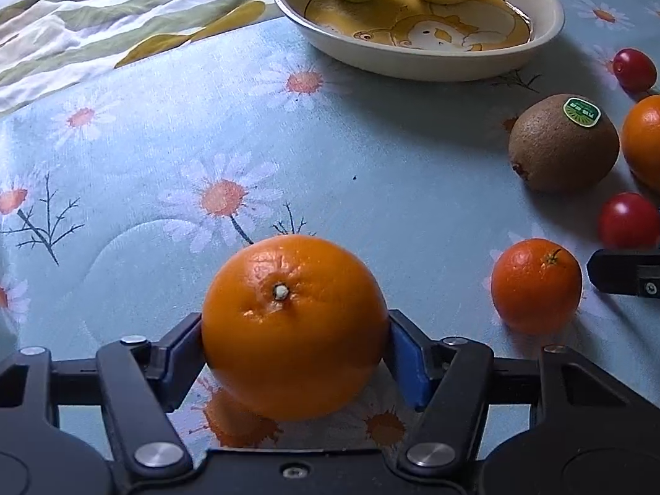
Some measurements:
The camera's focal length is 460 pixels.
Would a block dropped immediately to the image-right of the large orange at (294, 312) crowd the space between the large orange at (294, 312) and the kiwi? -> Yes
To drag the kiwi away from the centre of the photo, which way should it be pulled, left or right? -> Right
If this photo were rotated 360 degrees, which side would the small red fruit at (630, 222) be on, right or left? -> Right
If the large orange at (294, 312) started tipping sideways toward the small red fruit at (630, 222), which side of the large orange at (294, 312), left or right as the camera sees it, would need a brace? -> Right
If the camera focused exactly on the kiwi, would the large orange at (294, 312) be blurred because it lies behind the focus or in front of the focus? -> In front of the focus
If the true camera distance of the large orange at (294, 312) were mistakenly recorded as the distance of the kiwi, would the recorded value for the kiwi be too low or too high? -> Too low
